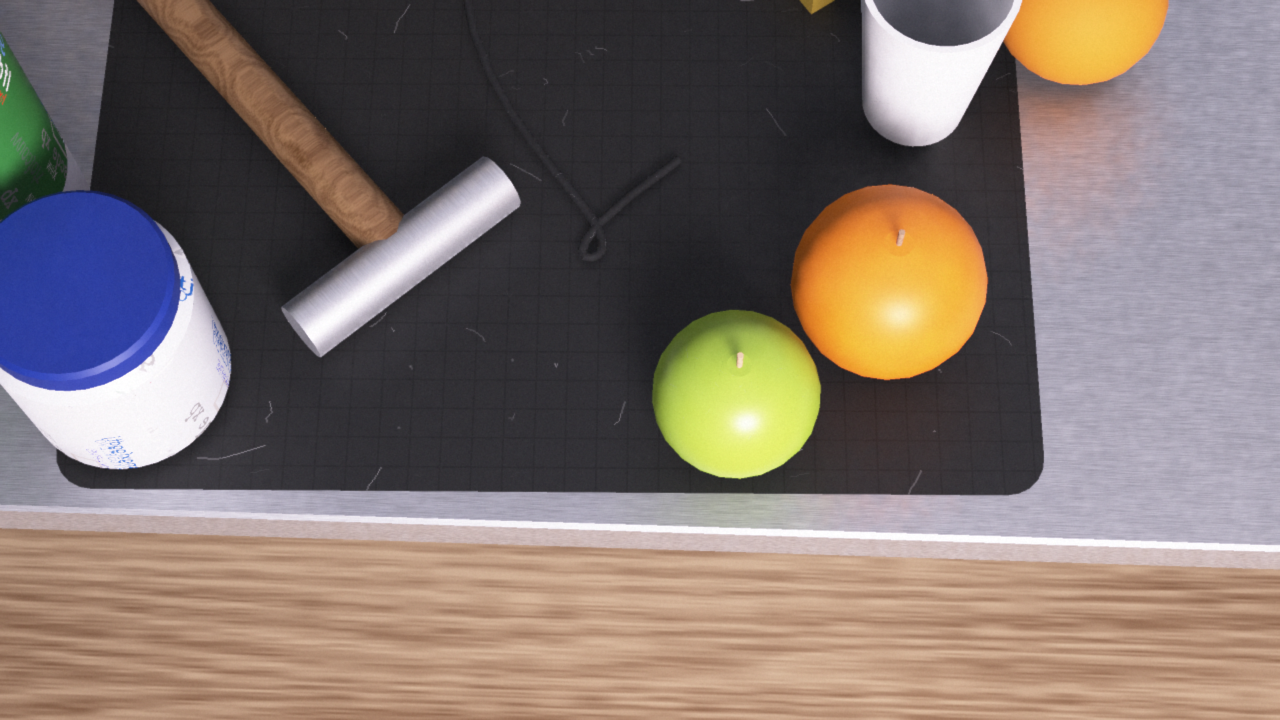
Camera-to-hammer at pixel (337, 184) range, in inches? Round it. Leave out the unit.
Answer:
33
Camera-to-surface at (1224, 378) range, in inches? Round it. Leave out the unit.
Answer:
33
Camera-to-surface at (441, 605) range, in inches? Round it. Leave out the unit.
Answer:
58
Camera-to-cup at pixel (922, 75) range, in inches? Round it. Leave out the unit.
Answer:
32
